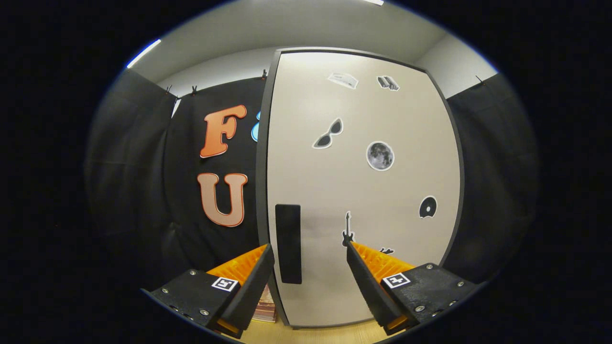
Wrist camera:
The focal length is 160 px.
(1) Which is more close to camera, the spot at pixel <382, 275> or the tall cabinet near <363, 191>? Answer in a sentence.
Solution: The spot at pixel <382, 275> is the nearer one.
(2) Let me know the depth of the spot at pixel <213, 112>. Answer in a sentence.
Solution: That's 74.2 cm.
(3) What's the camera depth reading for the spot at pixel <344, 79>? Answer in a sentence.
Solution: It's 20.7 cm away.
